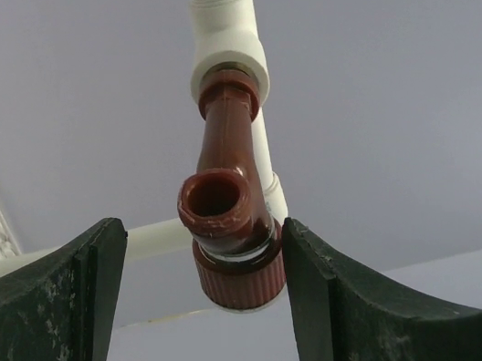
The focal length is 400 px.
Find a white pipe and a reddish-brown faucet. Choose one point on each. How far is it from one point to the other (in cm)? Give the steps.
White pipe: at (161, 238), depth ≈ 30.2 cm
Reddish-brown faucet: at (225, 217), depth ≈ 10.3 cm
Offset across the image ≈ 5.8 cm
Depth offset = 30.2 - 10.3 = 19.9 cm
Distance = sqrt(offset across the image^2 + depth offset^2) = sqrt(5.8^2 + 19.9^2) = 20.7 cm
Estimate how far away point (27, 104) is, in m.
0.537
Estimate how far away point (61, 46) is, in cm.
51.0
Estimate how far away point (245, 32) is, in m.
0.184
